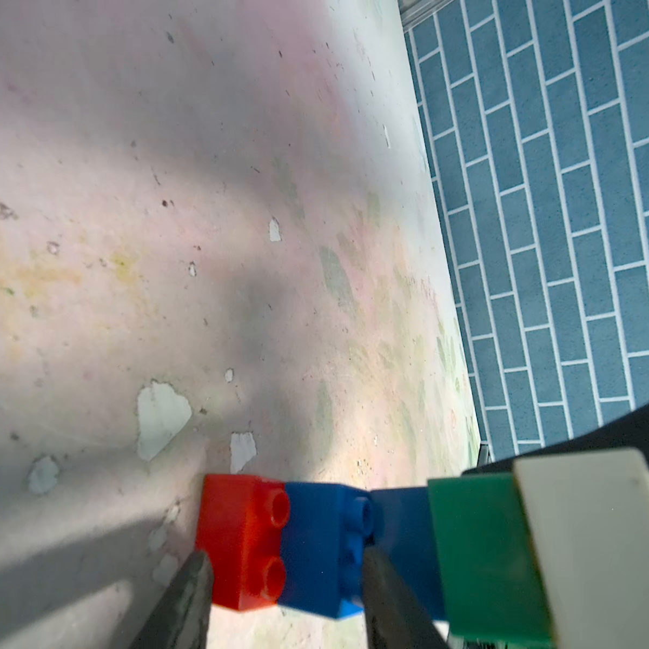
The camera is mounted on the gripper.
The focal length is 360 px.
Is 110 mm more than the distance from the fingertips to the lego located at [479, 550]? Yes.
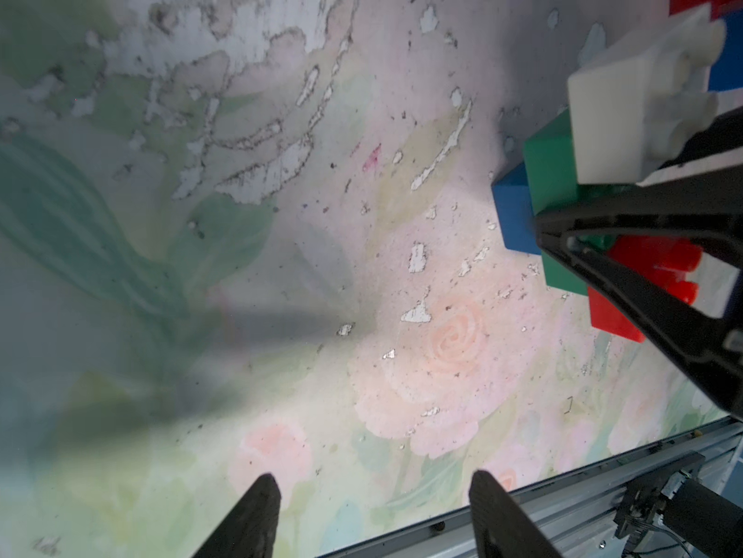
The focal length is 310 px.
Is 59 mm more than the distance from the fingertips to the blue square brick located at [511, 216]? No.
